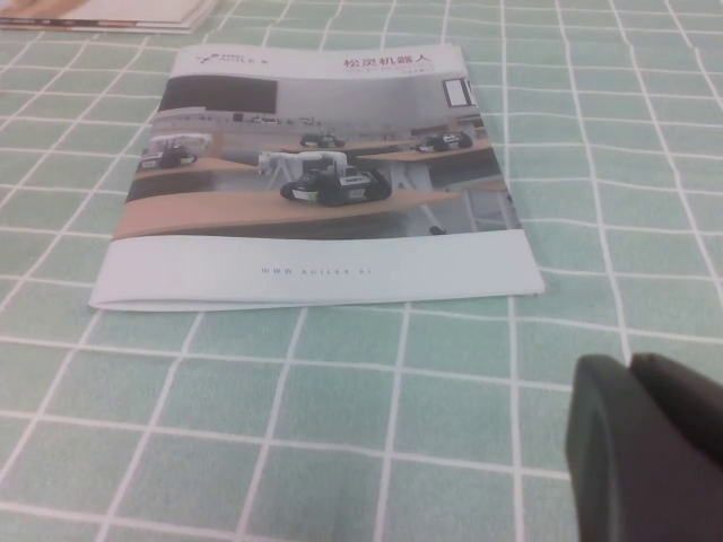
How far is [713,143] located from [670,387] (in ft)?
1.197

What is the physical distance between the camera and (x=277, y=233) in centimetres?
34.7

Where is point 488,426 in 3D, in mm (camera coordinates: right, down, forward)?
(52, 56, 259)

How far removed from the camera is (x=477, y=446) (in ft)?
0.830

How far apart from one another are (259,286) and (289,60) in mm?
241

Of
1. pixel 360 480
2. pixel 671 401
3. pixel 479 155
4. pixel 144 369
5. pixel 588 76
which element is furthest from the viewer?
pixel 588 76

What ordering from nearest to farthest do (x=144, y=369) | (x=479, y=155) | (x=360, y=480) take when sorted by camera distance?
(x=360, y=480) < (x=144, y=369) < (x=479, y=155)

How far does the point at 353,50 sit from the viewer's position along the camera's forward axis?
519 millimetres

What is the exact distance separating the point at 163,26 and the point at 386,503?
1.485 feet

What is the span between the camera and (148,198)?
1.206 feet

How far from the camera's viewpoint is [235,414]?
0.879 ft

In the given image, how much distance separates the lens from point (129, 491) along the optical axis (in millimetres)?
245

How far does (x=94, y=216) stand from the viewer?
1.216 ft

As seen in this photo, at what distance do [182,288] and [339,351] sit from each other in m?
0.083

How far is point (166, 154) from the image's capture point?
1.313 ft

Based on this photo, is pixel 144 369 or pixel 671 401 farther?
pixel 144 369

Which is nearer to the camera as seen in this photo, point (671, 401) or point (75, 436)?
point (671, 401)

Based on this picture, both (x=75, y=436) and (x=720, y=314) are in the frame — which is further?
(x=720, y=314)

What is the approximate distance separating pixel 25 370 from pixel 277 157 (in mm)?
182

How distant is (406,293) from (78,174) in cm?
21.6

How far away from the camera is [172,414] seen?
0.270 meters

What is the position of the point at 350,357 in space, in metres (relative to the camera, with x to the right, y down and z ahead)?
(-0.001, 0.033, 0.288)

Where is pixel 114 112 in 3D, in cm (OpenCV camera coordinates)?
(-15.8, -11.1, 45.8)
